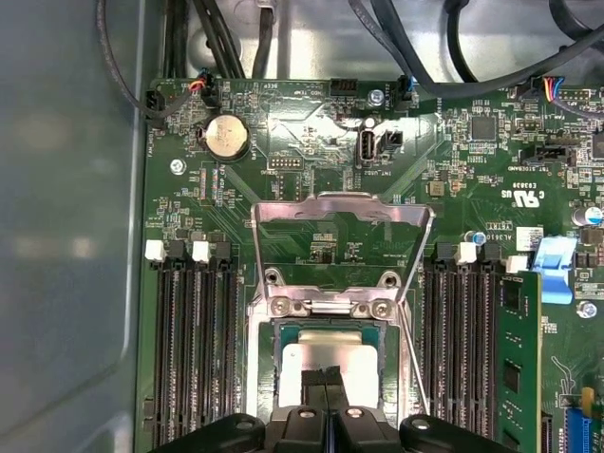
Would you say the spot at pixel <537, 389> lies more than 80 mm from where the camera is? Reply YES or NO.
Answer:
YES
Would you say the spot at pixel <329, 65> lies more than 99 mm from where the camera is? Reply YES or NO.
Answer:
YES
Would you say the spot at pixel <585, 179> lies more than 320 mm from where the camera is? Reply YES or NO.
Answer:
NO
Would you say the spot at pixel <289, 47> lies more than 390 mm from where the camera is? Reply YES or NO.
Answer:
NO
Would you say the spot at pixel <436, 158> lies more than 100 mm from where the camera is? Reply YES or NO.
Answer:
YES
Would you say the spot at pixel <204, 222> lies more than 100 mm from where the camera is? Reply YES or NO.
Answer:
YES
